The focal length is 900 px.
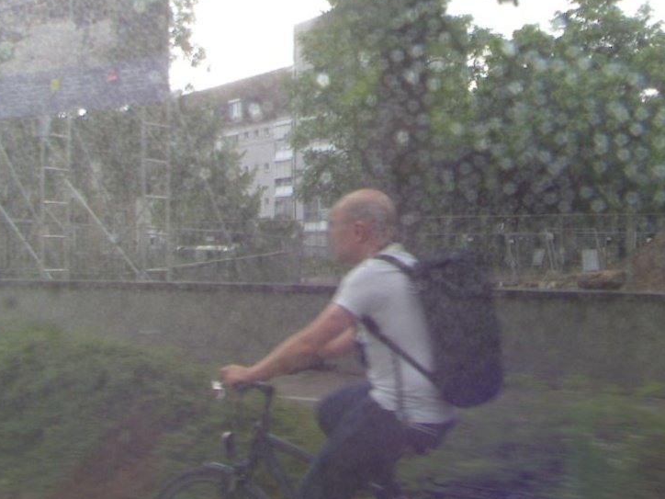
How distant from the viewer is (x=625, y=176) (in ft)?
155

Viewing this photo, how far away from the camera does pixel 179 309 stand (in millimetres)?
11595

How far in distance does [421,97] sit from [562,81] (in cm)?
2938

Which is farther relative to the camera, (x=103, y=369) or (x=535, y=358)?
(x=103, y=369)

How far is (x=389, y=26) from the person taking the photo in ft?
17.2

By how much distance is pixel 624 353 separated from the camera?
8797 mm

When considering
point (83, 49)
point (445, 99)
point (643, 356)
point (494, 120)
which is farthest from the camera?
point (494, 120)

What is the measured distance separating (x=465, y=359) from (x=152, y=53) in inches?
417

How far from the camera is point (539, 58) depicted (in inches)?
1367

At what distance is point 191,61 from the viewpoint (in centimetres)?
3184

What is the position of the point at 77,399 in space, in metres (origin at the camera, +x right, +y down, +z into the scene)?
(-1.84, 1.04, 6.50)

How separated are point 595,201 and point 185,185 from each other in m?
29.7

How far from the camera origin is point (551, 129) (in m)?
34.6

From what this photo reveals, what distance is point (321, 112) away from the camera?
39544 mm

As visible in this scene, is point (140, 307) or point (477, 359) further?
point (140, 307)

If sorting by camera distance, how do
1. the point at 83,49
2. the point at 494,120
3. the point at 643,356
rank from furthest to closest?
the point at 494,120 > the point at 83,49 > the point at 643,356

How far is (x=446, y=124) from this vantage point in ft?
19.8

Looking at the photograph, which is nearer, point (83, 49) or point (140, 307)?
point (140, 307)

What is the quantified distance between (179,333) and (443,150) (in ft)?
22.5

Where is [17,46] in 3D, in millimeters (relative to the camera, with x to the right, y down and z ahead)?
(-4872, -3023, 13949)

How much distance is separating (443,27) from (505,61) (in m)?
33.0

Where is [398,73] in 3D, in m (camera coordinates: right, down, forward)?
(0.41, -1.05, 5.57)

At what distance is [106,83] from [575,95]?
2307 cm
